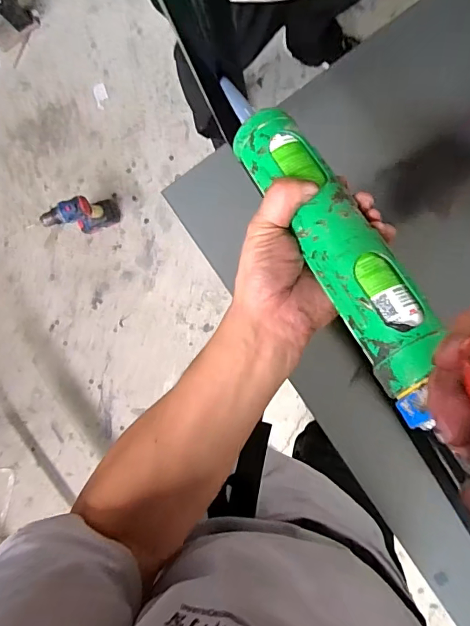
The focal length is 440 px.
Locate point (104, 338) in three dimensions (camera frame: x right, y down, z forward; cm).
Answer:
(-43.5, 8.4, 148.0)

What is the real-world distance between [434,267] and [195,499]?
455mm

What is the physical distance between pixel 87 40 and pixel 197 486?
146.7 centimetres

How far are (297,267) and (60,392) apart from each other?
142.4 centimetres

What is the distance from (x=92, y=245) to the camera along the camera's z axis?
1439 millimetres

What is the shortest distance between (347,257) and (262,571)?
0.22 m

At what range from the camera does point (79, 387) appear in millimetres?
1536

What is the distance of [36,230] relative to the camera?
1446 mm

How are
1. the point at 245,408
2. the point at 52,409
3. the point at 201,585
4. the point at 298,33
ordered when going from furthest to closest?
the point at 52,409 → the point at 298,33 → the point at 245,408 → the point at 201,585

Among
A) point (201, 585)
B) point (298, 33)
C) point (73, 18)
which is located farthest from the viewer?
point (73, 18)

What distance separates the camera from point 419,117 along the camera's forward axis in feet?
1.87

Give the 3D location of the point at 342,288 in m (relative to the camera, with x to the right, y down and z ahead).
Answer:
(0.072, -0.016, 0.297)

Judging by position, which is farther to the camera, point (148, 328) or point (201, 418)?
point (148, 328)

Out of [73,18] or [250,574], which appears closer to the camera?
[250,574]

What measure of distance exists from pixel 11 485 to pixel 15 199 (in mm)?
1030

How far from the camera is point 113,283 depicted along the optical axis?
146.0cm

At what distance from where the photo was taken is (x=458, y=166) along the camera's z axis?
0.58m

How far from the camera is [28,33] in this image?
137.0 cm

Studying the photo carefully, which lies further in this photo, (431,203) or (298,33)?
(298,33)

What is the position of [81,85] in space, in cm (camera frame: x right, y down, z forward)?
(-48.6, -72.0, 140.5)

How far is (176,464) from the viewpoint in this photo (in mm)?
348

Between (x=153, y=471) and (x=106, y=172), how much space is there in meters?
1.25

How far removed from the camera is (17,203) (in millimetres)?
1450
